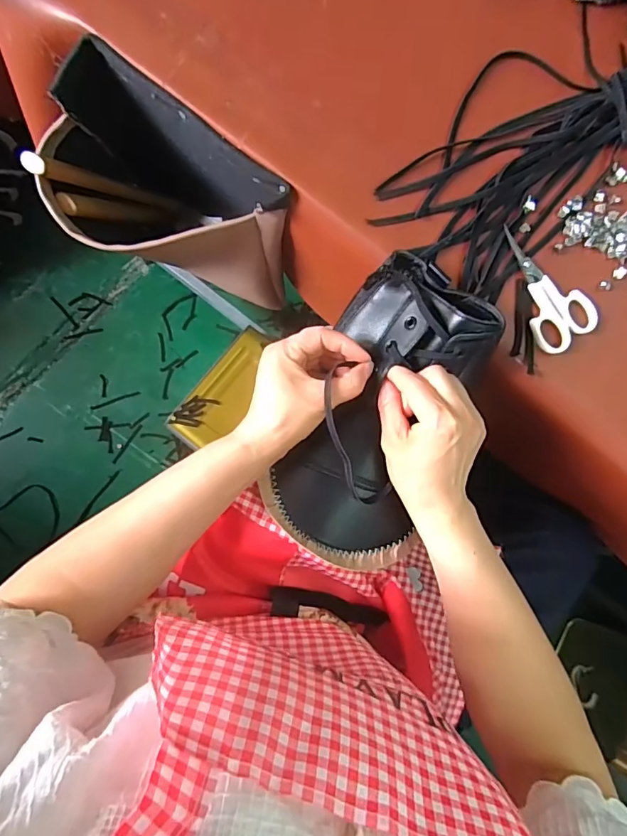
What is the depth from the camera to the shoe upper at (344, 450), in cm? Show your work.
Edges: (444, 274), (311, 553)
Real size parallel to the image plane: about 26.3 cm
Apparent size = sqrt((444 - 311)^2 + (553 - 274)^2) = 309 px
Focal length: about 490 px
Distance = focal length * real size / apparent size = 490 * 26.3 / 309 = 41.7 cm
